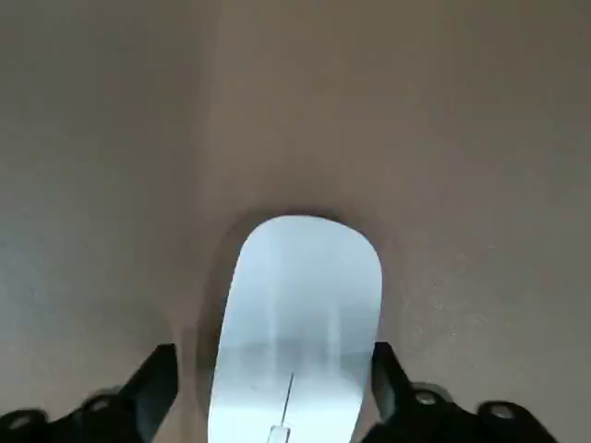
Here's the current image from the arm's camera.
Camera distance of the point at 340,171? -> Its depth is about 14.0 centimeters.
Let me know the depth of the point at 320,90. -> It's about 13.7 centimeters away.
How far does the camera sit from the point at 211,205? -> The point at 211,205 sits about 14.1 centimeters away.
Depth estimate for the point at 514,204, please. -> I'd estimate 14.3 centimeters.
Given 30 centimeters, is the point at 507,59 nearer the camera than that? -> Yes
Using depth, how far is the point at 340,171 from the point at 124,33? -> About 9.7 centimeters apart.
